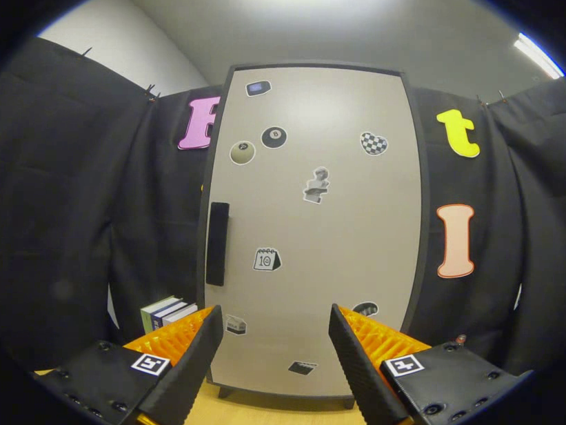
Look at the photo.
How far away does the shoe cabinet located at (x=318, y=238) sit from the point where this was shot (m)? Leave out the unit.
0.341
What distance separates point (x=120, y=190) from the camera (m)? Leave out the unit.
0.905
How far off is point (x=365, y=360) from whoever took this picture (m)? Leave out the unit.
0.074
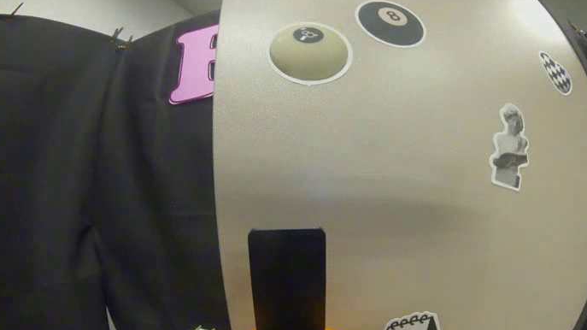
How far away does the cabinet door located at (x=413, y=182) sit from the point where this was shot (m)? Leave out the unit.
0.147
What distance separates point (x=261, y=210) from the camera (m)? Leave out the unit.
0.143
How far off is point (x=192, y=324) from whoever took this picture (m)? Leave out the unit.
0.625
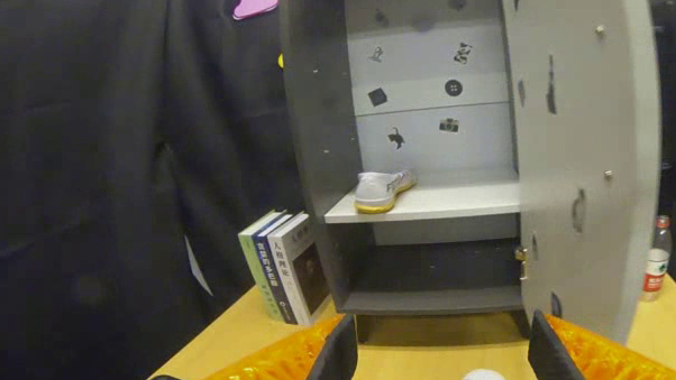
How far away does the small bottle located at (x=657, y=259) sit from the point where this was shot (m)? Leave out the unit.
0.357
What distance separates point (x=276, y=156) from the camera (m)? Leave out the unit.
0.826
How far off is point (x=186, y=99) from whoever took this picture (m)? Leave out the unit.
0.873
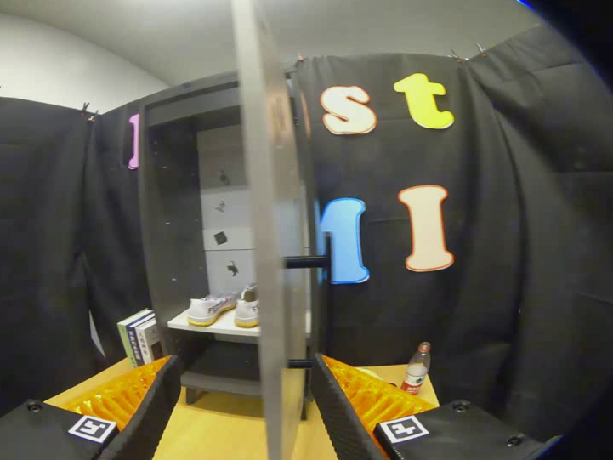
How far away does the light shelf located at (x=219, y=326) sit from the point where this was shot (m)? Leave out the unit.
0.574
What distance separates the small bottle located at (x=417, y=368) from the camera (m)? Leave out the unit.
0.638
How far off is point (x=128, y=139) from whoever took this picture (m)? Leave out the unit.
0.991
